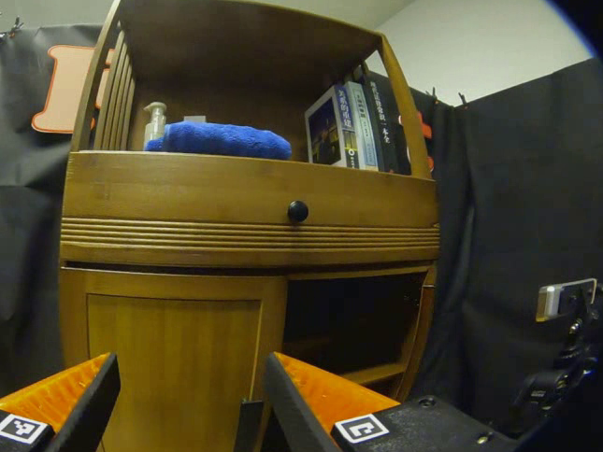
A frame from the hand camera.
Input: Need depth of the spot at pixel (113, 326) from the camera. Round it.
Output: About 26 cm from the camera.
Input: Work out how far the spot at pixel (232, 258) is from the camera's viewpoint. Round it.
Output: Maybe 32 cm.
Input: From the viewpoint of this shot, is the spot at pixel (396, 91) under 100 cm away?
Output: yep
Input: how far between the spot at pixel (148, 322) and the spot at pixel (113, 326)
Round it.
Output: Around 4 cm, point to point.
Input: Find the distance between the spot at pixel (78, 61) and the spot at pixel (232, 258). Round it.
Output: My estimate is 77 cm.
